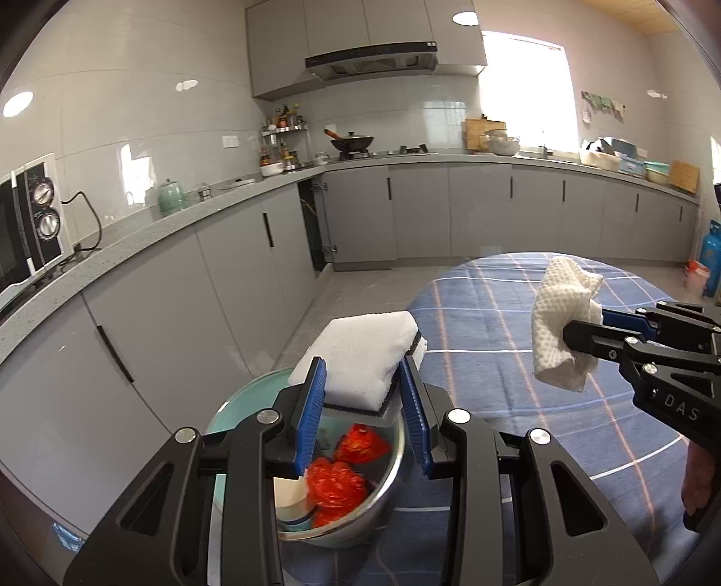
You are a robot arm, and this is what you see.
**Depth reading at the round table at <496, 325>?**
34.3 cm

**Which of the white sponge at <361, 352> and the paper cup at <289, 496> is at the greater distance from the camera?**
the paper cup

**How far is the spot at <340, 256> from where the picture was taken?**
197.3 cm

**Estimate the camera's range to the teal bowl at <235, 410>.**
29.9 cm

**In this image, which is closer: the cloth at <559, 325> or the spot at <275, 313>?**
the cloth at <559, 325>

**how much farther is the spot at <556, 180> compared to the spot at <479, 285>**
97.9 cm

**Which one is closer to the lens, the spot at <402, 99> or the spot at <549, 346>, in this image?**
the spot at <549, 346>

